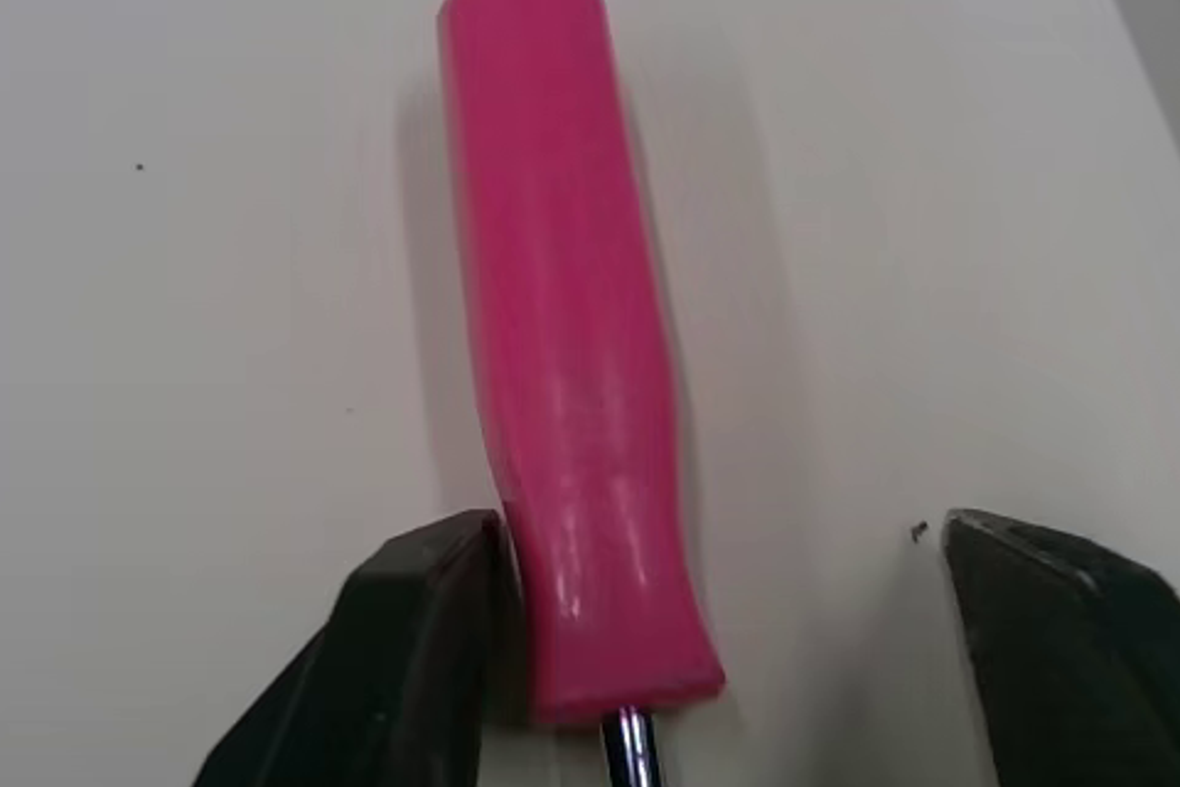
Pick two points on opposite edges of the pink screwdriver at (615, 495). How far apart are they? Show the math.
True size ≈ 1.7 cm
Endpoints: (508, 514), (677, 485)
Apparent size = √((677 − 508)² + (514 − 485)²) = 171 px
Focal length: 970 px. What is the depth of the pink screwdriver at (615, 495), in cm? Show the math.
Depth = focal length × true size ÷ apparent size = 970 × 1.7 ÷ 171 = 9.6 cm
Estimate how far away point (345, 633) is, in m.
0.078
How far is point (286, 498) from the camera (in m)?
0.103
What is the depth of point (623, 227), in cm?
10.0
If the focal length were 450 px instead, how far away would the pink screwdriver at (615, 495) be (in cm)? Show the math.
Depth = focal length × true size ÷ apparent size = 450 × 1.7 ÷ 171 = 4.5 cm
